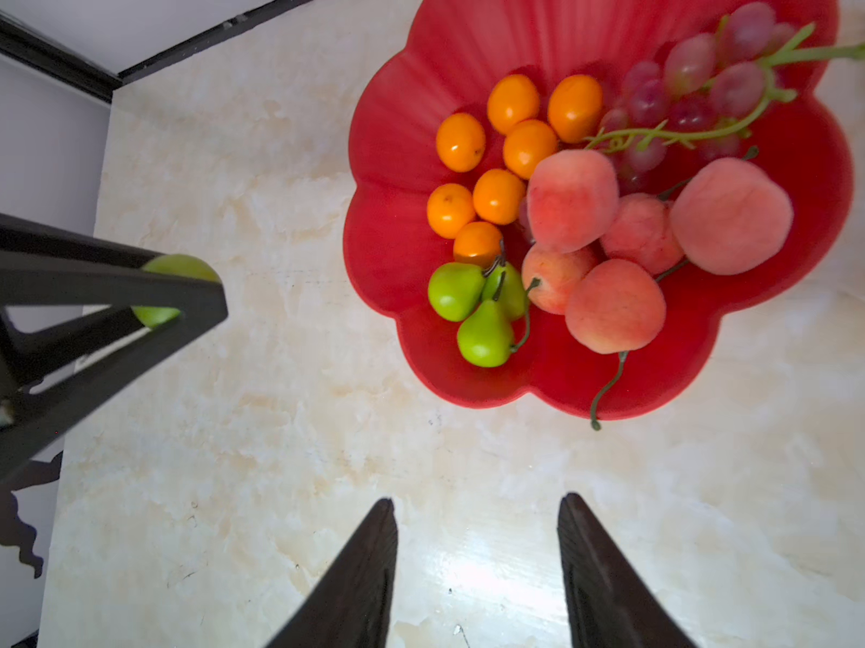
Quick question: if the gripper goes left, does it move toward the red fruit bowl at column 488, row 39? Reply YES or NO.
=> NO
which way does the green fruit at column 456, row 282 move in the image to get to the red fruit bowl at column 488, row 39, up or down?
=> up
Suppose the gripper extends 66 mm forward. Do the fingertips end up short of the point level with the green fruit at column 456, row 282? Reply YES or NO.
=> YES
